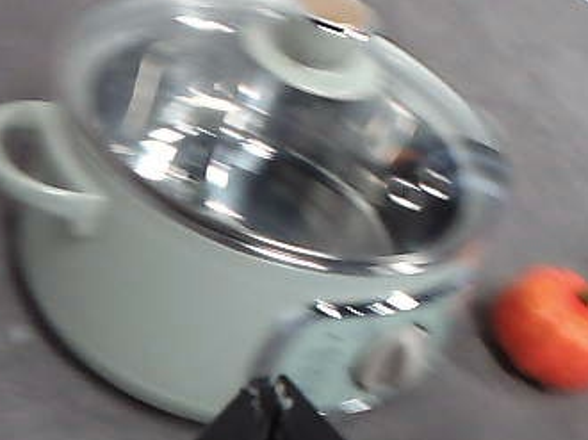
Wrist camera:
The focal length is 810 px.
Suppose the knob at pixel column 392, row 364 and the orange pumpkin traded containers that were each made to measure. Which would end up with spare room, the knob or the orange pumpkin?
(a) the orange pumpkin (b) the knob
b
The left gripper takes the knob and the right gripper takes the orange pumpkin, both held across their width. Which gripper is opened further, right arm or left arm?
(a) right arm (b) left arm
a
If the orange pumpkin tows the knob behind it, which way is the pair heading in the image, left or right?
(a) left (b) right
b
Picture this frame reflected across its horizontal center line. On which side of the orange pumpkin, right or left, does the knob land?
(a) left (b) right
a
